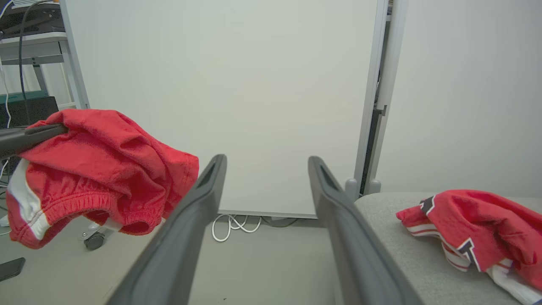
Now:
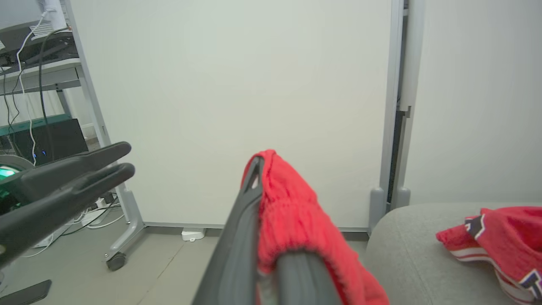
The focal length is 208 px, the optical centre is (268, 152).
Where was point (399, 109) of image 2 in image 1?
[376, 108]
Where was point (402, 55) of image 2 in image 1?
[383, 57]
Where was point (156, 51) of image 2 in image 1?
[147, 31]
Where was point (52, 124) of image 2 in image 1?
[29, 100]
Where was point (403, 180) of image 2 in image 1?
[375, 173]
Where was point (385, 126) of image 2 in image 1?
[362, 122]
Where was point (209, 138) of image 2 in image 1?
[196, 123]
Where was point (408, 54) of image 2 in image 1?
[388, 57]
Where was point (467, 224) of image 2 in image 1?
[421, 204]
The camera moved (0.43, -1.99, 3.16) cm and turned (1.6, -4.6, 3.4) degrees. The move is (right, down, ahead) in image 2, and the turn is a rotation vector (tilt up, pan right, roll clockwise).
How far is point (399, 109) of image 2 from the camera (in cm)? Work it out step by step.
Match in image 1: (376, 108)
Lens distortion: small
Without the rotation = (376, 108) rotated by (-1.6, 4.6, -3.4) degrees = (395, 105)
Parallax in x = 395 - 399 = -4 px, too small to triangulate
Estimated depth ~ 59.7 cm
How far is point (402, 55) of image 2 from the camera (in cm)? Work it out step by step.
Match in image 1: (383, 57)
Lens distortion: small
Without the rotation = (383, 57) rotated by (-1.6, 4.6, -3.4) degrees = (398, 52)
Parallax in x = 398 - 402 = -4 px, too small to triangulate
Estimated depth ~ 55.3 cm
